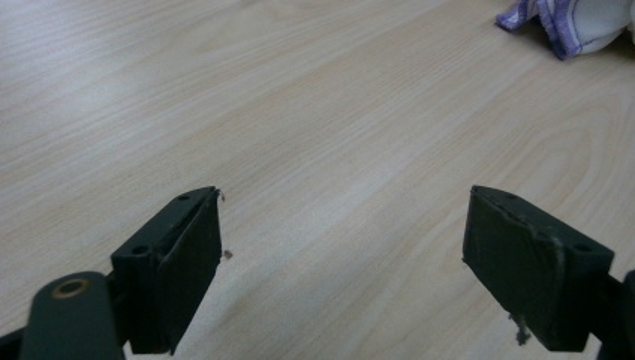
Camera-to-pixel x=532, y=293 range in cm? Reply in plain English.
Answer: I'd estimate 6.7 centimeters.
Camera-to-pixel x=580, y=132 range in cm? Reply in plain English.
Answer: I'd estimate 18.0 centimeters.
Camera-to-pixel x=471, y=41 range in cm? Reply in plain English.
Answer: I'd estimate 21.8 centimeters.
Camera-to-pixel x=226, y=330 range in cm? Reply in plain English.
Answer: I'd estimate 11.4 centimeters.
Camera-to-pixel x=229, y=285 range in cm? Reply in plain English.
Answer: I'd estimate 12.2 centimeters.
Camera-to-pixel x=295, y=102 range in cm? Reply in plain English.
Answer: I'd estimate 17.6 centimeters.
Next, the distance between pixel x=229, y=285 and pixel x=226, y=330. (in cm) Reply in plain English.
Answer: About 1.6 centimeters.
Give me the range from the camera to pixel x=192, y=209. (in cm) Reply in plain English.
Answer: Roughly 8.2 centimeters from the viewpoint.
